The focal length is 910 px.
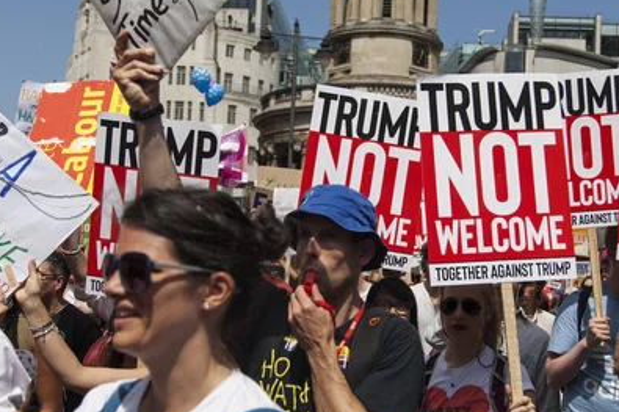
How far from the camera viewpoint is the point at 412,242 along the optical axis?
6.27 meters

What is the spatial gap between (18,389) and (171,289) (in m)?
1.08

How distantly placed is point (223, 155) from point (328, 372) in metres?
11.0

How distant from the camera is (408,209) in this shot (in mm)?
6314

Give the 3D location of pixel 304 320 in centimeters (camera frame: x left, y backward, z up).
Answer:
(1, -281, -35)

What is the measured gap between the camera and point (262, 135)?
58.5 meters

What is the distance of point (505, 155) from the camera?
438 cm

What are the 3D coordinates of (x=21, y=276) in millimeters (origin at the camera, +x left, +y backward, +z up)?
(1309, -4225, -322)

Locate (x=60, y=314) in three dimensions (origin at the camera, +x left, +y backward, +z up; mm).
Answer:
(1439, -5356, -626)

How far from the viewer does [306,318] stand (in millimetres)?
2810

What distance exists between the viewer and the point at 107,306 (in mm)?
4991

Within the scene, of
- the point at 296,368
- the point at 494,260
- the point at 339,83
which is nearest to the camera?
the point at 296,368

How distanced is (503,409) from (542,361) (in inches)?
72.2

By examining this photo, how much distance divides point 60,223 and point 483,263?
2008 millimetres

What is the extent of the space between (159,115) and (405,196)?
323 centimetres

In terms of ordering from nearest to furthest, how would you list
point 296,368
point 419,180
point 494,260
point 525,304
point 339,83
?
point 296,368
point 494,260
point 419,180
point 525,304
point 339,83

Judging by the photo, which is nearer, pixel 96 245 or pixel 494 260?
pixel 494 260

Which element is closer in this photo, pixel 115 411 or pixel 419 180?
pixel 115 411

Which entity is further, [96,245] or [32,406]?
[96,245]

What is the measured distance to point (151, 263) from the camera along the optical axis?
2.08m

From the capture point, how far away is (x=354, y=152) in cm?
634

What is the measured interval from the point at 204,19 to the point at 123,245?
161 centimetres

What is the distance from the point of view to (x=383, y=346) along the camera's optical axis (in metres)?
2.96
